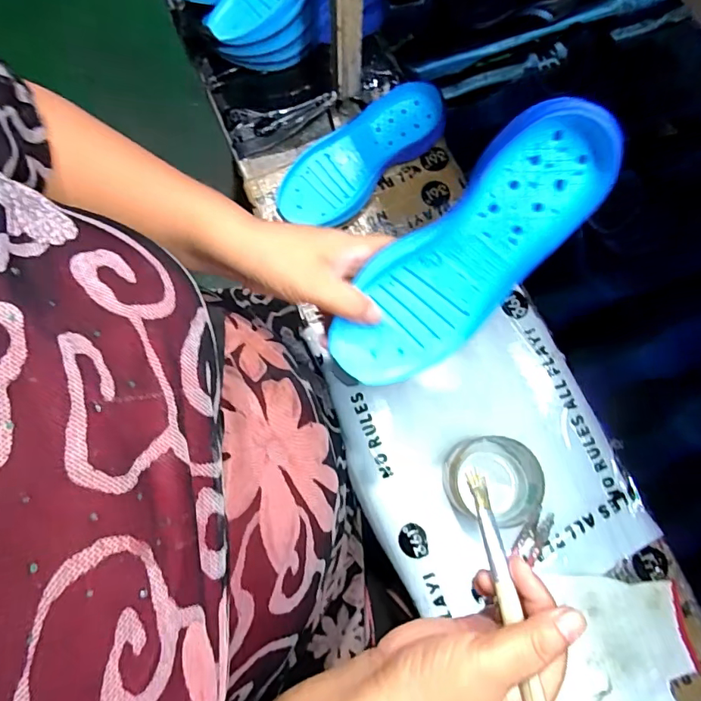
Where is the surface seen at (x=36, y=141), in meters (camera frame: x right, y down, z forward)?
(-0.205, -0.137, 0.309)

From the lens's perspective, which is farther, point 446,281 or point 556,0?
point 556,0

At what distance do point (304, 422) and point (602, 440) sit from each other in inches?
12.82

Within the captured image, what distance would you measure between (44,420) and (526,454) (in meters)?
0.387

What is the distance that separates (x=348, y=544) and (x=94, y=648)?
0.381 meters

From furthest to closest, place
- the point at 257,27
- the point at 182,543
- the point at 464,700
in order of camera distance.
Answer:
the point at 257,27, the point at 464,700, the point at 182,543

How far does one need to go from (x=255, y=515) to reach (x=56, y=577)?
144mm

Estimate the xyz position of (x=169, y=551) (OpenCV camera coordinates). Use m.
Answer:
(-0.078, 0.087, 0.209)

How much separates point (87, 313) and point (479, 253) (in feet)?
0.798

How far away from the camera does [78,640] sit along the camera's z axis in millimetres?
173

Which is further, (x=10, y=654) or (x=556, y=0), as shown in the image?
(x=556, y=0)

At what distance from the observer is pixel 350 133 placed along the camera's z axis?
1.806 feet

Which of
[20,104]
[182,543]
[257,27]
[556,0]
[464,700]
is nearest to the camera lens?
[182,543]

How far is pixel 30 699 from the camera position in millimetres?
158

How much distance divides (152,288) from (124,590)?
0.434ft

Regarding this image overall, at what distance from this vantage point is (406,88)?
542mm

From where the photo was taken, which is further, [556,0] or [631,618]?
[556,0]

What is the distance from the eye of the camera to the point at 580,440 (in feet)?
1.622

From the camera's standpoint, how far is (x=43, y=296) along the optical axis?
19.0cm

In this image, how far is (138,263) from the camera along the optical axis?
0.234 metres

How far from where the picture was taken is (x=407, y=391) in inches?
20.05

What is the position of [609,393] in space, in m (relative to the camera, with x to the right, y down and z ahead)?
(0.308, 0.051, 0.566)

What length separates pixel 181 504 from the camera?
22.3 cm
